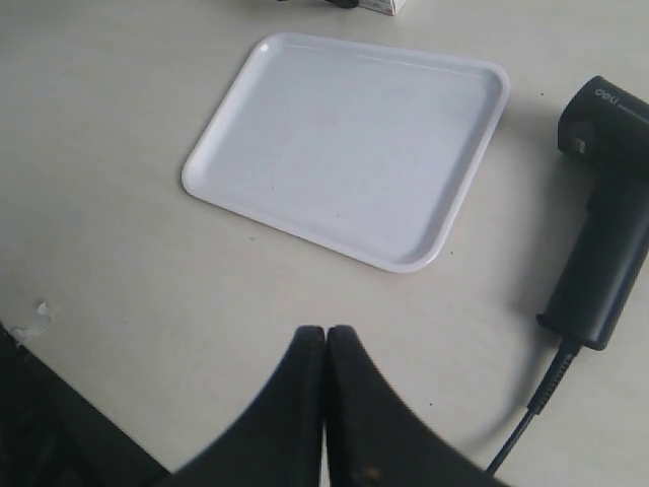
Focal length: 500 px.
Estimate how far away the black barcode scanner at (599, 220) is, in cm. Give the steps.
Actual size ≈ 15.8 cm
Endpoints: (586, 346), (614, 86)
Size in the image = √((614 − 586)² + (346 − 86)²) = 262 px
Distance from the camera = focal length × actual size ÷ size in the image = 500 × 15.8 ÷ 262 = 30.2 cm
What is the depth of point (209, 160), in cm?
48.7
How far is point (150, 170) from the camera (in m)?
0.509
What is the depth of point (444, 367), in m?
0.339
